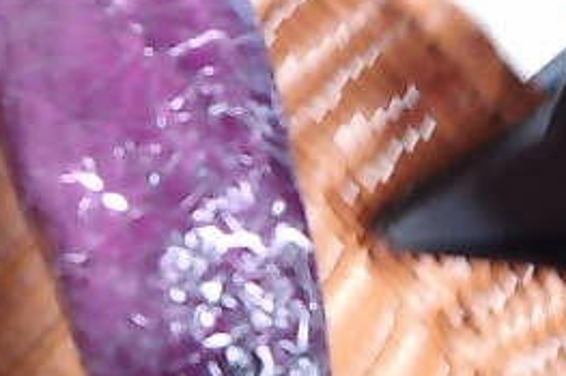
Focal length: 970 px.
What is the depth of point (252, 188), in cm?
10.8
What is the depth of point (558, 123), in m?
0.204
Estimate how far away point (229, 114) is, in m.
0.106
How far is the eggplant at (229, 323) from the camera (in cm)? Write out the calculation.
True size ≈ 2.9 cm
Endpoints: (81, 361), (321, 301)
Size in the image = √((321 - 81)² + (361 - 301)²) = 247 px
Depth = focal length × true size / size in the image = 970 × 2.9 / 247 = 11.4 cm
